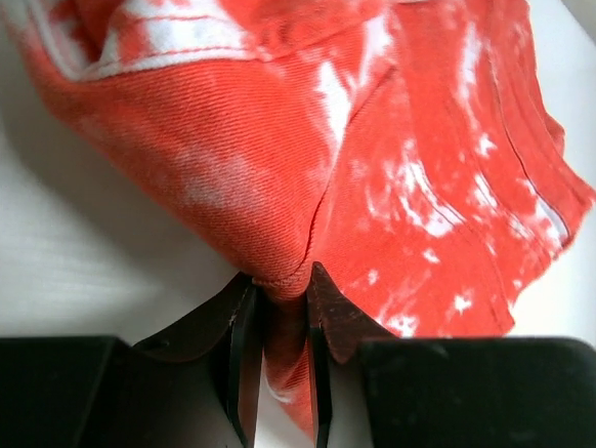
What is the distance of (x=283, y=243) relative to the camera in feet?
0.358

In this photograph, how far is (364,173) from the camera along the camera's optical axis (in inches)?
6.42

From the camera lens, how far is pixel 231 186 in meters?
0.101

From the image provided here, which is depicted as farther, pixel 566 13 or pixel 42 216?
pixel 566 13

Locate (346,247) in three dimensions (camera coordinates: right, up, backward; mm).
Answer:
(19, -9, -156)

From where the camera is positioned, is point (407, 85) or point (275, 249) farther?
point (407, 85)

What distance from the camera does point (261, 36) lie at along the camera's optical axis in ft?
0.411

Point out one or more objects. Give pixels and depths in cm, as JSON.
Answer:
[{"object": "folded red-and-white garment", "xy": [379, 126], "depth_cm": 17.1}]

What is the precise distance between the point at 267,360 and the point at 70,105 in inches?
3.56

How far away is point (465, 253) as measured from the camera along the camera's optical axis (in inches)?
7.82

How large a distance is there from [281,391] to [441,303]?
3.69 inches

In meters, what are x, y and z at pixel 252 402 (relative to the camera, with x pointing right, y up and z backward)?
(-0.011, -0.044, -0.099)

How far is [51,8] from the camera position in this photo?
3.91 inches

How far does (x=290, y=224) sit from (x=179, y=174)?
3.2 centimetres

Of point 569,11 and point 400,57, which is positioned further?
point 569,11

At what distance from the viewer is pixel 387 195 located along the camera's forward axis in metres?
0.173

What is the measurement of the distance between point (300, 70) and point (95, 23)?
60mm

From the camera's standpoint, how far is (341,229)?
0.502 ft
